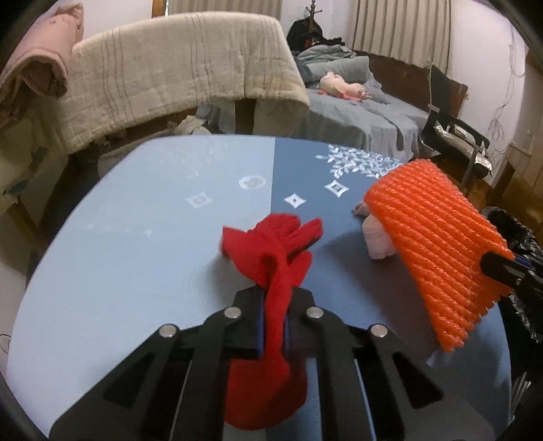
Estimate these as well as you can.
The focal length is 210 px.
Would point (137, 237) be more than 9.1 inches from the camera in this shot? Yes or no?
No

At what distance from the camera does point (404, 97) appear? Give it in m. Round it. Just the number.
1.87

